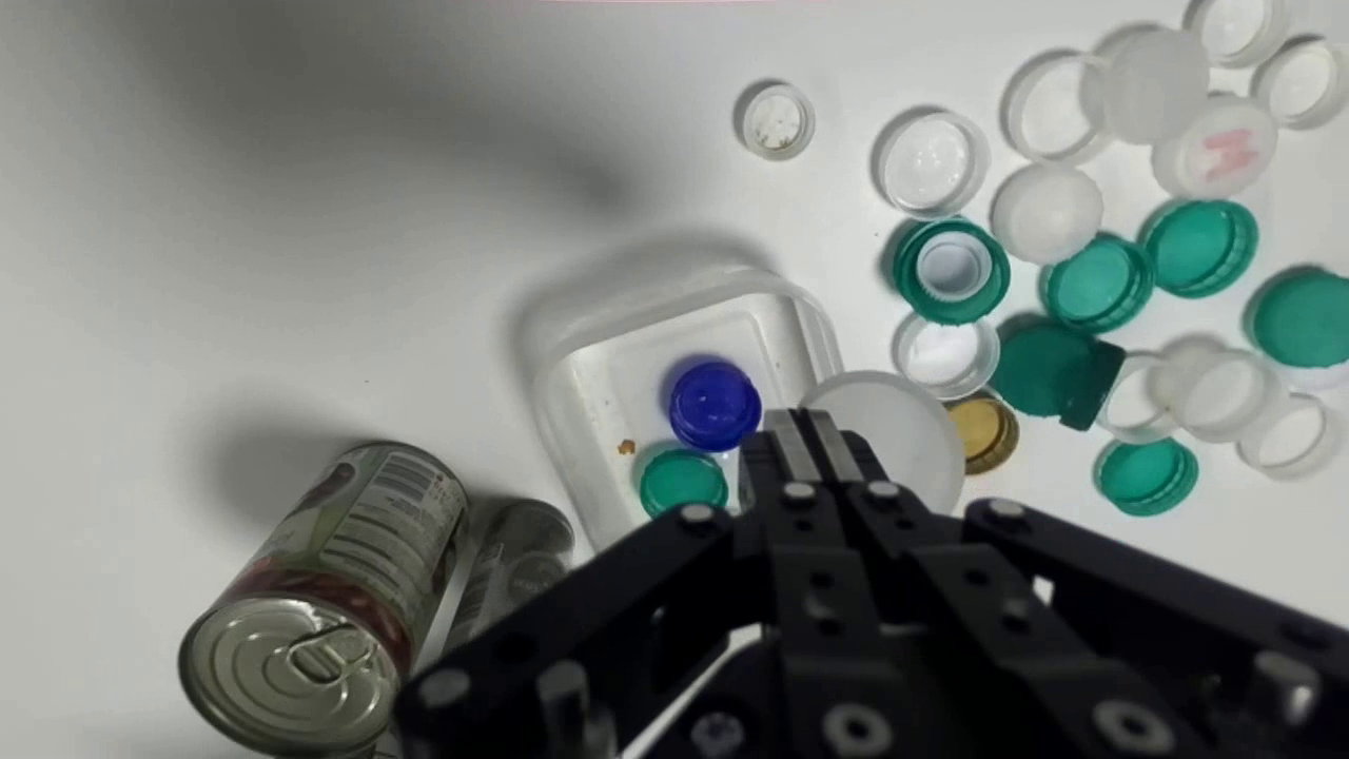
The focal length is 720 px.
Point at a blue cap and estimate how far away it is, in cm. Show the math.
Location: (714, 399)
Edges: (674, 430), (751, 385)
Size in the image = √((751 − 674)² + (430 − 385)²) = 89 px
Physical size ≈ 3.9 cm
Distance = focal length × physical size ÷ size in the image = 720 × 3.9 ÷ 89 = 31.6 cm
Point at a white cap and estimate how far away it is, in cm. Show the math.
Location: (1047, 203)
Edges: (995, 201), (1100, 227)
Size in the image = √((1100 − 995)² + (227 − 201)²) = 108 px
Physical size ≈ 4.2 cm
Distance = focal length × physical size ÷ size in the image = 720 × 4.2 ÷ 108 = 28.0 cm
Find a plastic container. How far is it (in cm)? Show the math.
Location: (677, 304)
Edges: (544, 447), (770, 273)
Size in the image = √((770 − 544)² + (447 − 273)²) = 285 px
Physical size ≈ 12.8 cm
Distance = focal length × physical size ÷ size in the image = 720 × 12.8 ÷ 285 = 32.3 cm
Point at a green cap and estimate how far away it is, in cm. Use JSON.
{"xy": [1201, 235], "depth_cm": 29.4}
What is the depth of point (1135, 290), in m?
0.302
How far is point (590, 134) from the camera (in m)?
0.279
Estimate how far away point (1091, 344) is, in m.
0.294
